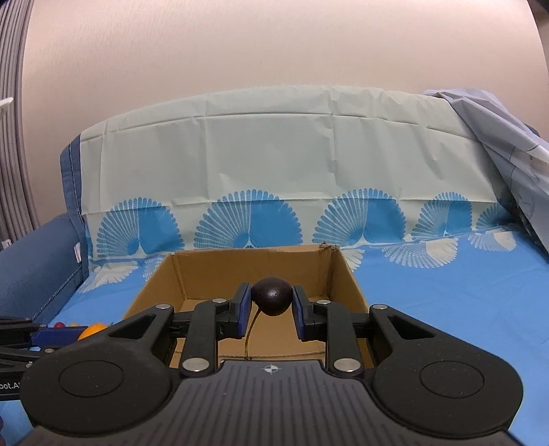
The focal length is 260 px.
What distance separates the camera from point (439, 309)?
394 mm

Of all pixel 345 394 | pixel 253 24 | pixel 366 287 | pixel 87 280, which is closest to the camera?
pixel 345 394

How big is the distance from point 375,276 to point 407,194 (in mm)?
278

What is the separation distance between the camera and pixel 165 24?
596 millimetres

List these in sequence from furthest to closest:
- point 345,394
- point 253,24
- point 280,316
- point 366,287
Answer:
point 253,24
point 366,287
point 280,316
point 345,394

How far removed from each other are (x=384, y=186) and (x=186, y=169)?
0.522m

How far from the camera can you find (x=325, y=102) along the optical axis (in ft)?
1.978

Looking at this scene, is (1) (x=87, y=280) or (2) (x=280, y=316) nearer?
(2) (x=280, y=316)

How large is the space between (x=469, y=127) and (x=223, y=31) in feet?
2.857

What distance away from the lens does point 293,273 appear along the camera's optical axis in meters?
0.429

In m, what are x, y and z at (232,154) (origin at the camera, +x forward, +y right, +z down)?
(0.611, -0.099, -0.189)

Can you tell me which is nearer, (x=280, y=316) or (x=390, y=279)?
(x=280, y=316)

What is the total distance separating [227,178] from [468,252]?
0.684 meters

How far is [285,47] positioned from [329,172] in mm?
445

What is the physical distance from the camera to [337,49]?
2.192 ft

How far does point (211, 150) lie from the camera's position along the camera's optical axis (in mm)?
606

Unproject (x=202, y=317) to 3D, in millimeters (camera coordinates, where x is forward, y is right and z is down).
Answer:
(88, -26, 32)

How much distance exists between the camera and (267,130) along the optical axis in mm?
607

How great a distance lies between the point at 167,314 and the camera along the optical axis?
0.283ft

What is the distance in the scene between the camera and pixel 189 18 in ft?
1.965

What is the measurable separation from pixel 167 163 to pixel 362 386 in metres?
0.659

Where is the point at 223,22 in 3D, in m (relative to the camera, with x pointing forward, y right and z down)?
(0.618, -0.159, -0.676)

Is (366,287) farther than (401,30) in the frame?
No
